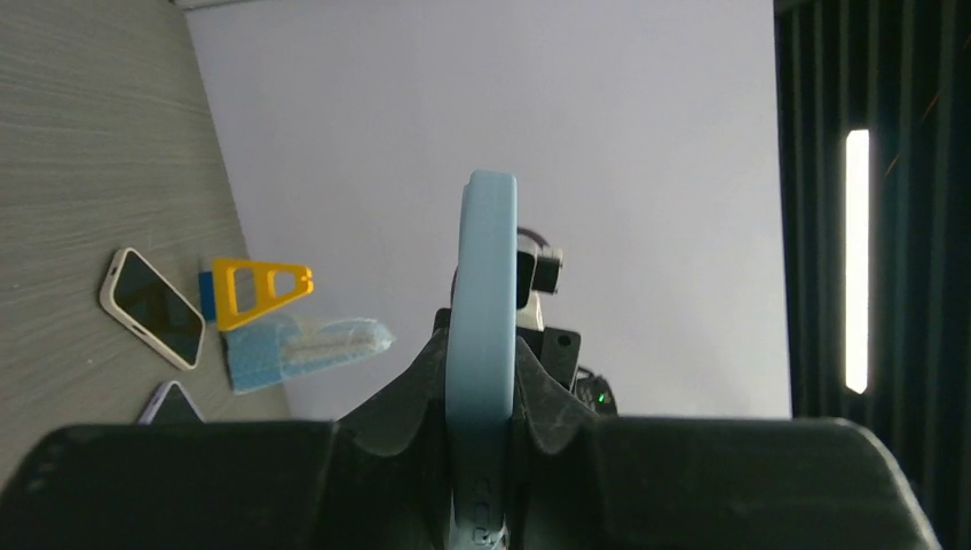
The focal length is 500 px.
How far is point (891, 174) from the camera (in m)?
1.99
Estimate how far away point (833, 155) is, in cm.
227.9
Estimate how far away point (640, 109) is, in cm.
83.2
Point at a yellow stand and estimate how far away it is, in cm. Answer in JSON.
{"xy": [258, 287], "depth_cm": 64.6}
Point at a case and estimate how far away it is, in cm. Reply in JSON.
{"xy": [488, 287], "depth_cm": 10.3}
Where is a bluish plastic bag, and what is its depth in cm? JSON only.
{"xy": [304, 344], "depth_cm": 69.7}
